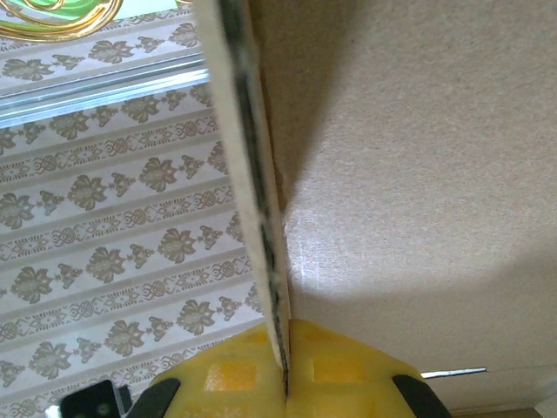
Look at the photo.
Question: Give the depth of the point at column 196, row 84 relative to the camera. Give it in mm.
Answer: Approximately 671 millimeters.

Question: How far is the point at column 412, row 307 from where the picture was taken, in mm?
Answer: Approximately 113 millimeters.

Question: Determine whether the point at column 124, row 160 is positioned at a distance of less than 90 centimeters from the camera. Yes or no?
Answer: Yes.

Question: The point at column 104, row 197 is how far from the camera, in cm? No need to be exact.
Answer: Approximately 64 centimeters.

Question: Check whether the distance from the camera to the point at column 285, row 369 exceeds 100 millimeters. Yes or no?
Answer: No.

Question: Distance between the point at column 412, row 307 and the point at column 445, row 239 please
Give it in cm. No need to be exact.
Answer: Approximately 3 centimeters.

